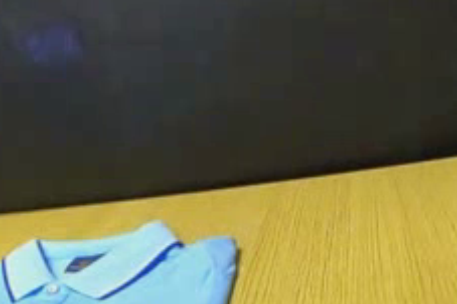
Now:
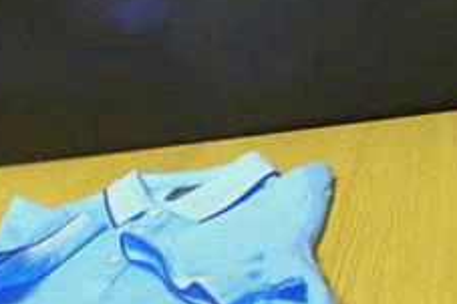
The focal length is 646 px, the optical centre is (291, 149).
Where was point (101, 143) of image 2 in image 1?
[2, 202]
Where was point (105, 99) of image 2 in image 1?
[3, 156]
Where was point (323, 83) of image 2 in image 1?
[226, 141]
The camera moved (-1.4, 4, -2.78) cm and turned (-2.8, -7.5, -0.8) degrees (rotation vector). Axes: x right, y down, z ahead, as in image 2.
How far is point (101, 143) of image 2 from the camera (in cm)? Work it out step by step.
Same point in image 1: (2, 202)
Lens distortion: too large to triangulate
Estimated depth ≈ 80.1 cm
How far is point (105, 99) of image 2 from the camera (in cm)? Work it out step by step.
Same point in image 1: (3, 156)
Lens distortion: too large to triangulate
Estimated depth ≈ 77.3 cm
